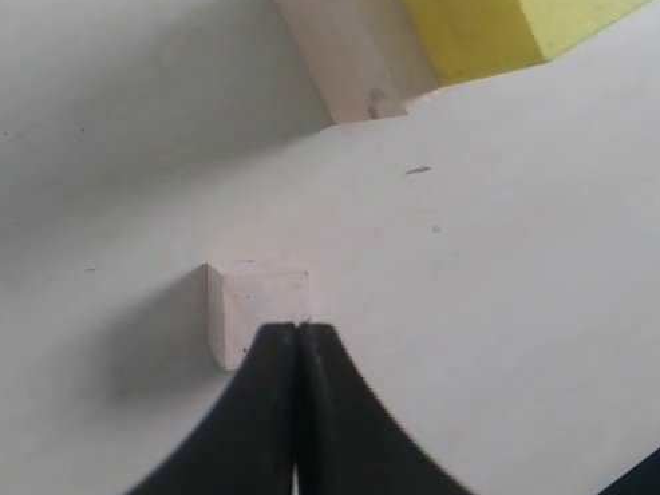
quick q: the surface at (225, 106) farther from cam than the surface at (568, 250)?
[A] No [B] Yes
[A]
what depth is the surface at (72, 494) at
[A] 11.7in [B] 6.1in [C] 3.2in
[A]
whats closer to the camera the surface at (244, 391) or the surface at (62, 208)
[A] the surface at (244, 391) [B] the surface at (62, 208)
[A]
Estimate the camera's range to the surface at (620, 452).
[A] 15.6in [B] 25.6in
[A]
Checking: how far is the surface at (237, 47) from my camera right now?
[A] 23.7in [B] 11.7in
[B]
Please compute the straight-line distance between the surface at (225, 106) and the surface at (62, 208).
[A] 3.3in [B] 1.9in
[A]
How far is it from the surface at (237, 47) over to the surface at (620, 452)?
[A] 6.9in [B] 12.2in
[B]
